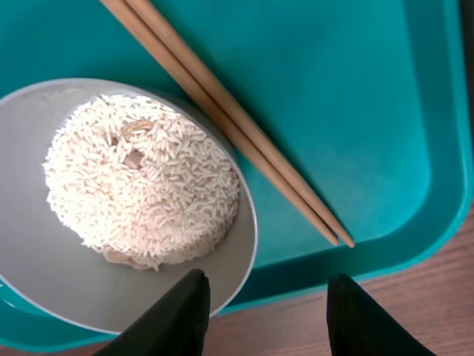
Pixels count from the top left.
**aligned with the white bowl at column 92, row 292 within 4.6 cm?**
No.

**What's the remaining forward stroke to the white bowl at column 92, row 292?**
5.5 cm.

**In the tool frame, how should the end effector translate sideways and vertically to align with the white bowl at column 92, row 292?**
8.7 cm left; 6.0 cm down.

